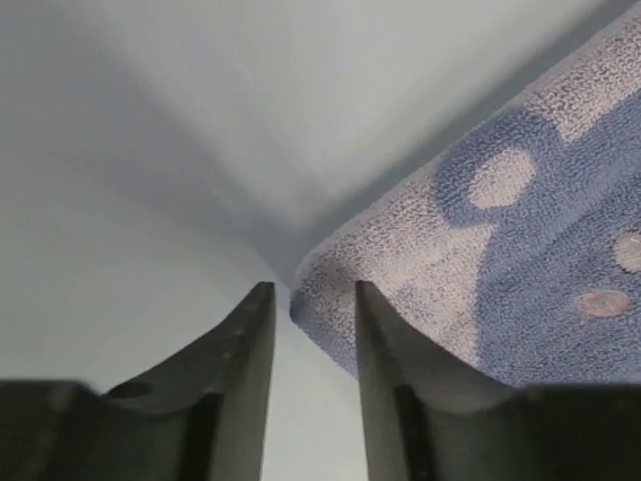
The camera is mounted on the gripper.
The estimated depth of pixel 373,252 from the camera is 16 centimeters.
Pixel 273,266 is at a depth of 16 centimeters.
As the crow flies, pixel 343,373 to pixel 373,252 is 5 centimeters.
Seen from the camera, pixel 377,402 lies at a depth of 9 centimeters.
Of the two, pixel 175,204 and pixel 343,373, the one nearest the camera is pixel 175,204.
